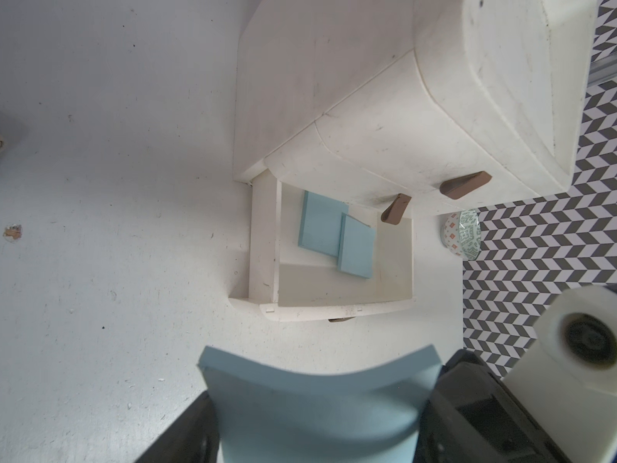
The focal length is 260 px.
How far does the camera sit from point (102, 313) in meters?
0.23

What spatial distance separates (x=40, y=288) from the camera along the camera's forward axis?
0.673 feet

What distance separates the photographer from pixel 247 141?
0.28 m

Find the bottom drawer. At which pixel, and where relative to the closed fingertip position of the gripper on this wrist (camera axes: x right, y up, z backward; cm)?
(264, 248), offset (-4.6, 3.9, -18.4)

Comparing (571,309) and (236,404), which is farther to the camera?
(571,309)

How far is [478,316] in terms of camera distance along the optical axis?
68.3 centimetres

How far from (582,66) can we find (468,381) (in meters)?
0.33

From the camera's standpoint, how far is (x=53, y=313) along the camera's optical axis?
0.21m

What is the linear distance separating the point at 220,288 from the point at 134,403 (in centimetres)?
12.3

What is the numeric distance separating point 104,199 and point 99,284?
7.2 centimetres

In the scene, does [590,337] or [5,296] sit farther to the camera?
[5,296]

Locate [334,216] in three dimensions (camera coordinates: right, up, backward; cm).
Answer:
(4.1, 1.9, -39.1)

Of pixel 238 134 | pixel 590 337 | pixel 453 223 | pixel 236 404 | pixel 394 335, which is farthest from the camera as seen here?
pixel 453 223

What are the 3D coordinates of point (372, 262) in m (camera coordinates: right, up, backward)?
(0.110, -0.051, -0.437)

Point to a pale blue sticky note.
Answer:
(316, 400)

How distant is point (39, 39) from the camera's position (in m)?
0.22

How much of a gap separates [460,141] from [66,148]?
0.31 metres

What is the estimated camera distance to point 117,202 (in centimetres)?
24.2

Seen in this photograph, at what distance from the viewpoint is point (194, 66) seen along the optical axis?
11.80 inches
